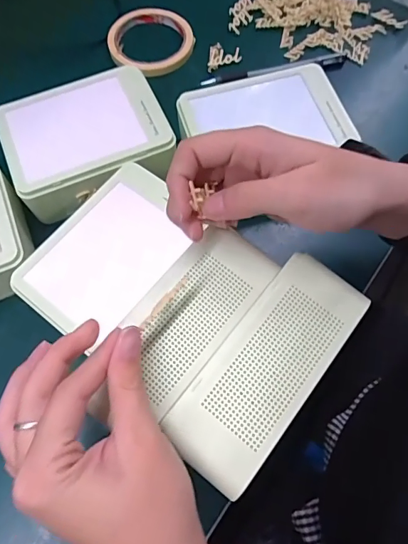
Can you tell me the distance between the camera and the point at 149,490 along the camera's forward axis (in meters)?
0.192

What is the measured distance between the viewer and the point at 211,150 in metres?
0.222

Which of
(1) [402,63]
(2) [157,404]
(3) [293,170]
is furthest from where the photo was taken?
(1) [402,63]

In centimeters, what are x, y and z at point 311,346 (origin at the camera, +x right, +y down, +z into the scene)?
(6.1, 4.2, 24.9)

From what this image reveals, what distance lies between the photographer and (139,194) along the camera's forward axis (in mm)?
342

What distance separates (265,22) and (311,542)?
0.540 m

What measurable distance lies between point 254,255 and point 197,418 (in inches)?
3.97

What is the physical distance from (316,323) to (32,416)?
15.9cm

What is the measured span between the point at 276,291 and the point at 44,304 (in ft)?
0.551

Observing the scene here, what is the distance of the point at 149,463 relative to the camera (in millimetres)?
198

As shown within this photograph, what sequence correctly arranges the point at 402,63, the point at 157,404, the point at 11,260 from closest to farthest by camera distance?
1. the point at 157,404
2. the point at 11,260
3. the point at 402,63

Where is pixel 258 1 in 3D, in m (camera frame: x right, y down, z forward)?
(0.065, -0.319, 0.491)

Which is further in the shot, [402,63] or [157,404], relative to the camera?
[402,63]

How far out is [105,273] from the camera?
1.066 feet

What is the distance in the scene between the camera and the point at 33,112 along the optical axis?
1.373ft

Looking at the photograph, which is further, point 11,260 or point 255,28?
point 255,28

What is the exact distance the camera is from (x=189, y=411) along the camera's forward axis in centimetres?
23.5

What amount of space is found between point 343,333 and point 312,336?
0.057 ft

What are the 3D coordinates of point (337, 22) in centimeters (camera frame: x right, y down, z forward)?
(15.3, -28.4, 47.8)

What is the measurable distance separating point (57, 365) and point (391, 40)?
0.495 metres

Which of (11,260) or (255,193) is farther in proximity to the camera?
(11,260)

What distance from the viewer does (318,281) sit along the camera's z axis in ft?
0.855

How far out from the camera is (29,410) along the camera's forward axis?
0.209 meters
